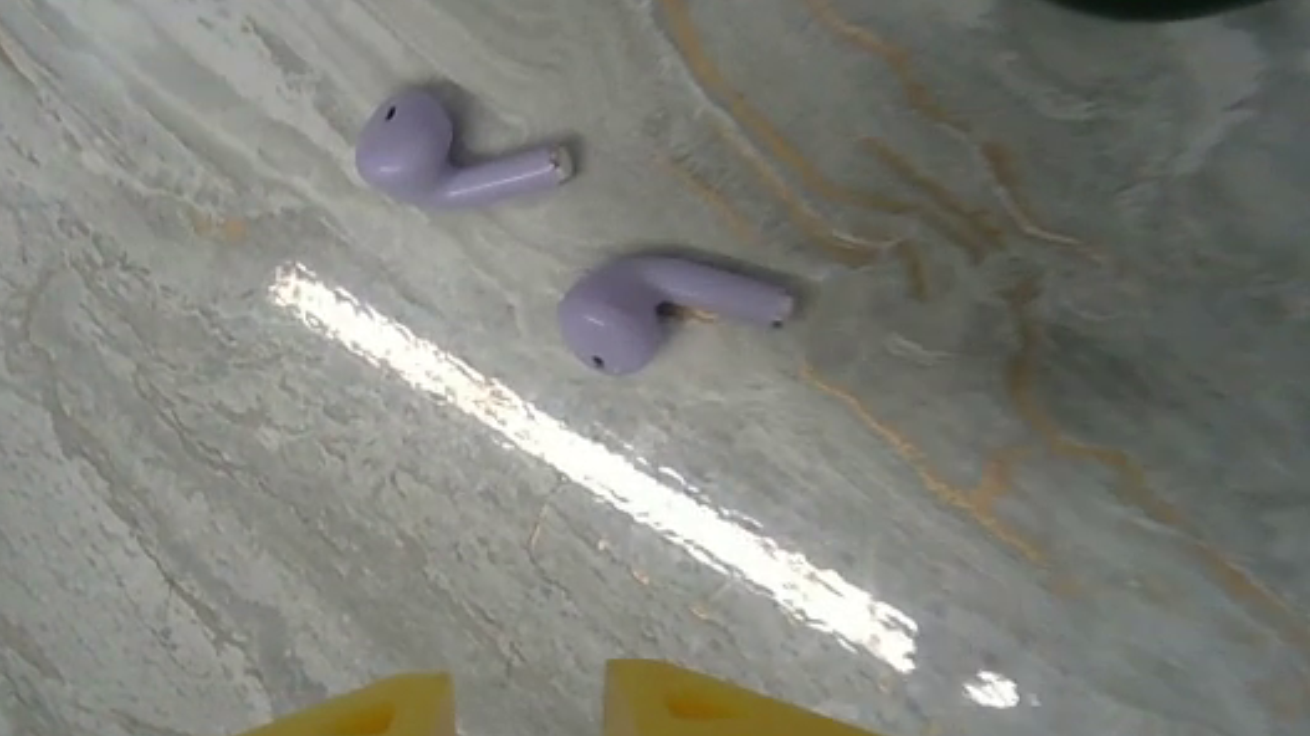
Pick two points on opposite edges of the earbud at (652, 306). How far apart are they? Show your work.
Real span ≈ 2.7 cm
Endpoints: (566, 335), (745, 276)
Span in the image = √((745 − 566)² + (335 − 276)²) = 188 px
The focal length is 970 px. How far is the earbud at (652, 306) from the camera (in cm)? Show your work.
Distance from the camera = focal length × real span / span in the image = 970 × 2.7 / 188 = 13.9 cm
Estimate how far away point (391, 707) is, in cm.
8.1
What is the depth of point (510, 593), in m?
0.167
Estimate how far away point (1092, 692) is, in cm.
13.4
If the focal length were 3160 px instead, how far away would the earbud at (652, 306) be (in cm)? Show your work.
Distance from the camera = focal length × real span / span in the image = 3160 × 2.7 / 188 = 45.4 cm
